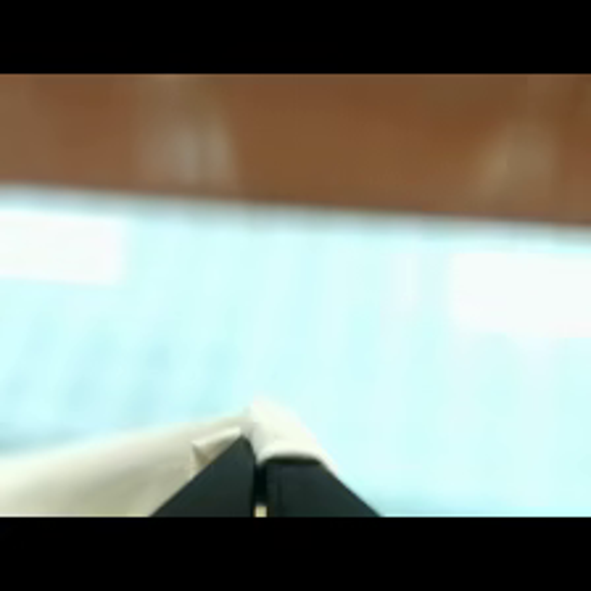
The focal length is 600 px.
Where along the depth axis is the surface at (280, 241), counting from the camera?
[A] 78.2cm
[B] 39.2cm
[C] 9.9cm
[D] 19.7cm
A
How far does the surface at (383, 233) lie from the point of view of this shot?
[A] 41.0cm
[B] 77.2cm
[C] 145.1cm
B
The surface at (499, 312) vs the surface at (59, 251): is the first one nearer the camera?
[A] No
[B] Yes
B
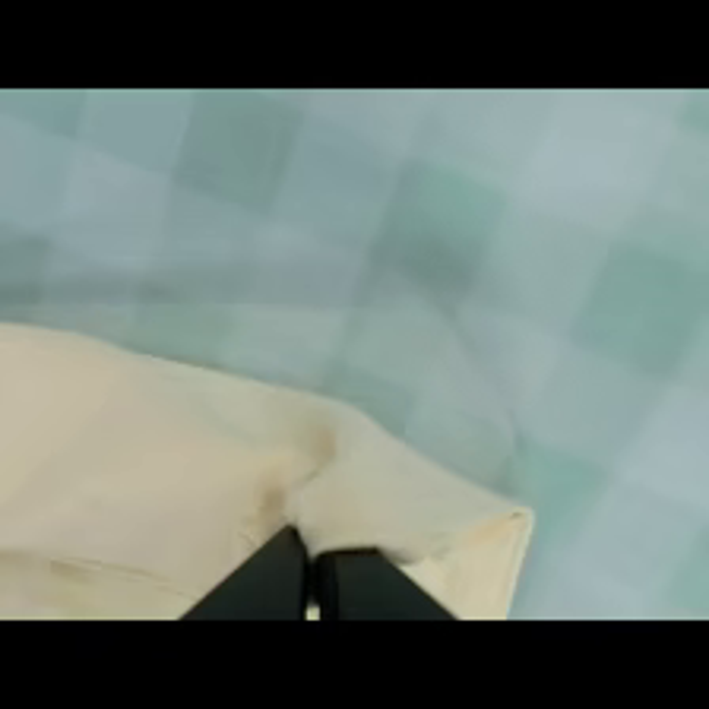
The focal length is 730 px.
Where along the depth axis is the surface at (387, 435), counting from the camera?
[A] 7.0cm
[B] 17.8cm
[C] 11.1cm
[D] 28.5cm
D
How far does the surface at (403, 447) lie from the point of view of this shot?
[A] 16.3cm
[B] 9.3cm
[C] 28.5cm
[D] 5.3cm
C
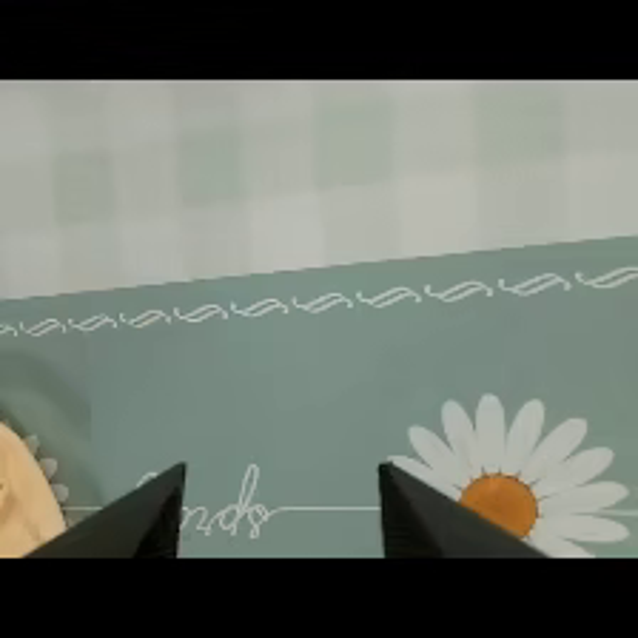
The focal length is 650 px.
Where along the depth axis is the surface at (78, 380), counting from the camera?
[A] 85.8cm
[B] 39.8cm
B
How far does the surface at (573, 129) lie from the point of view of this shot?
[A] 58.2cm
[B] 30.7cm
B
